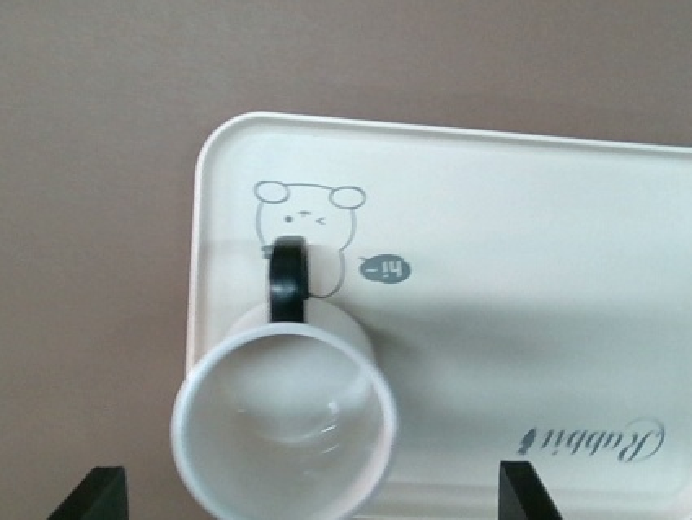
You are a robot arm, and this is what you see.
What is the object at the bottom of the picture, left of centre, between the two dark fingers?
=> It is a white mug with a black handle.
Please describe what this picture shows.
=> The picture shows a white mug with a black handle on a white tray decorated with a cartoon animal and lettering, resting on a brownish surface, with two dark gripper fingers at the lower edge.
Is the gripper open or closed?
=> It is open.
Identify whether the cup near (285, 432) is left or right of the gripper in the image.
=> Left.
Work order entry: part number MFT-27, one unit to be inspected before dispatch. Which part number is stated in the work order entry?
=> MFT-27
